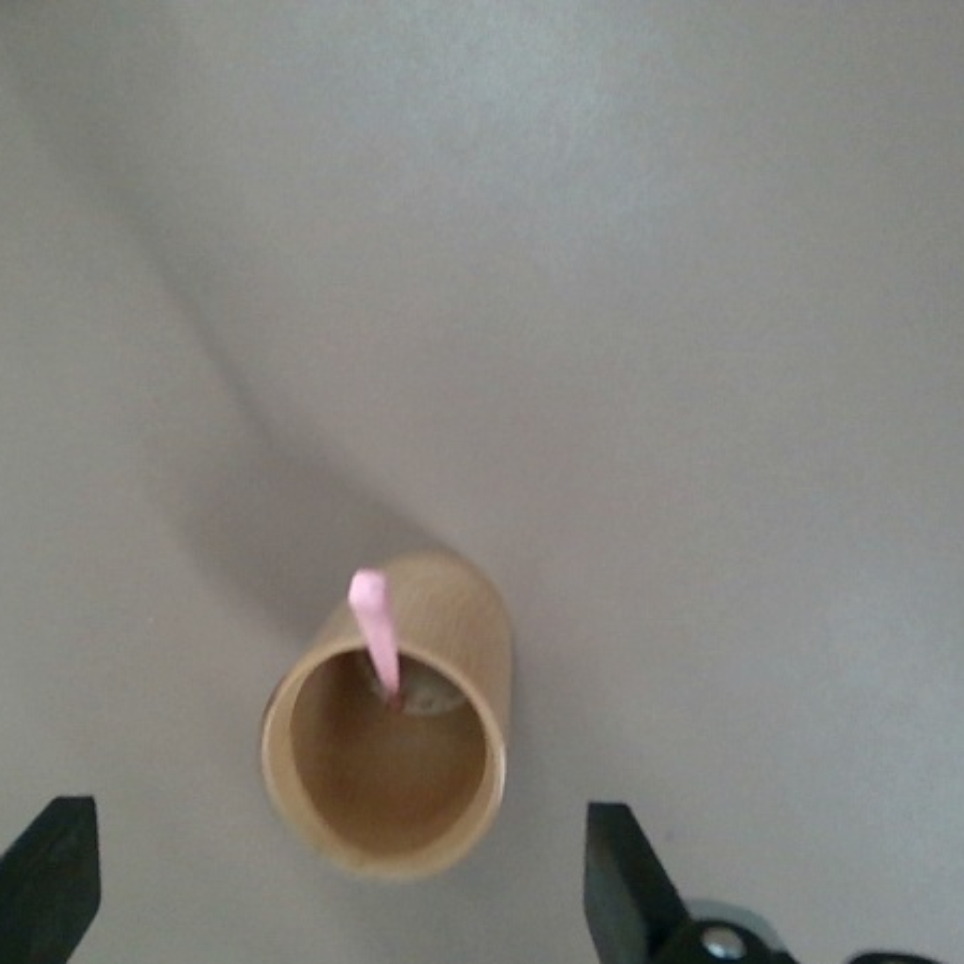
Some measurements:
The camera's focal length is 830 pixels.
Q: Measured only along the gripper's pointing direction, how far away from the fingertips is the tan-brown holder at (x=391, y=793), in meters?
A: 0.139 meters
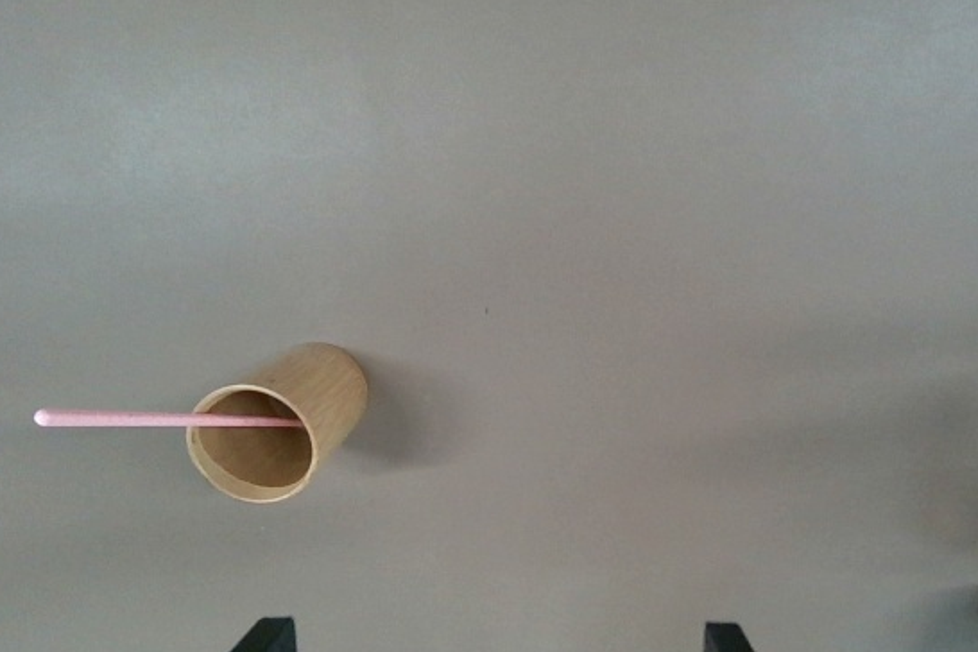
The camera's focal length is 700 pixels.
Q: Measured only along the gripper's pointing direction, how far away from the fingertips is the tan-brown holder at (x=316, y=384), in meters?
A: 0.315 meters
